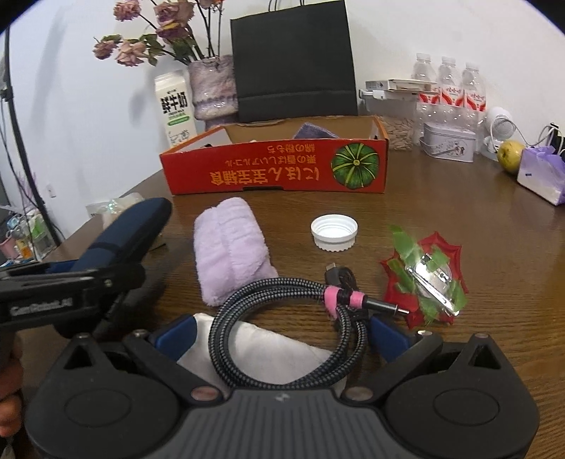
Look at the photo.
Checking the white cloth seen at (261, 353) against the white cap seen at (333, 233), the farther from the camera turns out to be the white cap.
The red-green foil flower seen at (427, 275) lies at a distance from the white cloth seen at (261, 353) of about 4.2 inches.
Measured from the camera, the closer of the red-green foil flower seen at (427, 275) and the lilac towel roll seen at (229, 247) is the red-green foil flower.
